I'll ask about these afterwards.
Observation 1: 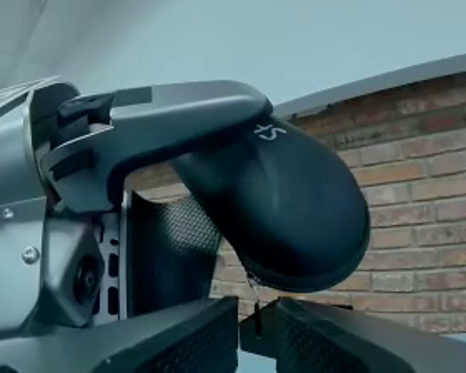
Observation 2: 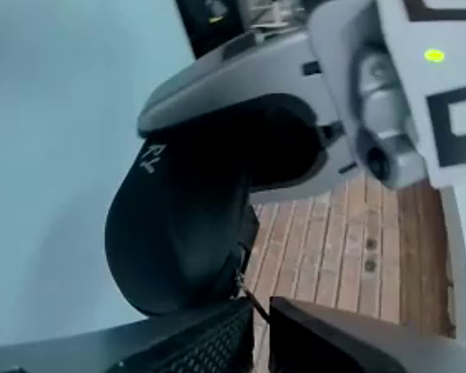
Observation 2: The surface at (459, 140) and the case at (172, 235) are 141 mm apart.
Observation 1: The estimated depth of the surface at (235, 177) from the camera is 128 mm.
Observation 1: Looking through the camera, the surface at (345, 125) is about 695 mm away.
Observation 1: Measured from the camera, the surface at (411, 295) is 536 mm away.
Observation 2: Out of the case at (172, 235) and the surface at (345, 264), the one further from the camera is the surface at (345, 264).
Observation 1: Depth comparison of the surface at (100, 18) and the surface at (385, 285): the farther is the surface at (100, 18).
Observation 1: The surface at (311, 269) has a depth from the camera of 116 mm.
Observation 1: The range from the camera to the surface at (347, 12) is 586 mm.
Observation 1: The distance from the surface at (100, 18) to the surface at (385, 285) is 2781 mm.
